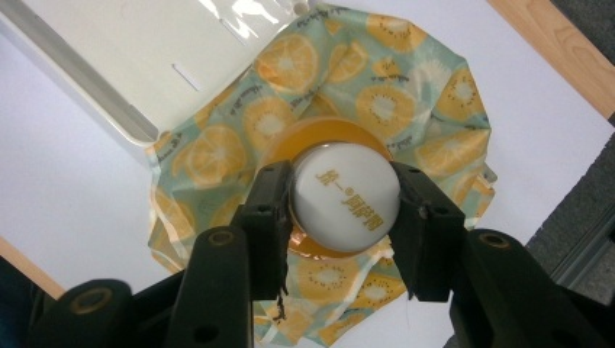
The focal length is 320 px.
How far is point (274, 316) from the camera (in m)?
0.237
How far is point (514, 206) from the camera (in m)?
0.332
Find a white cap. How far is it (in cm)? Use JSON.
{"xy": [344, 192], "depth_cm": 9.3}
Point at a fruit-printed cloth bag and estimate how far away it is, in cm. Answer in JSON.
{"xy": [351, 65], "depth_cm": 26.7}
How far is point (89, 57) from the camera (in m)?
0.290
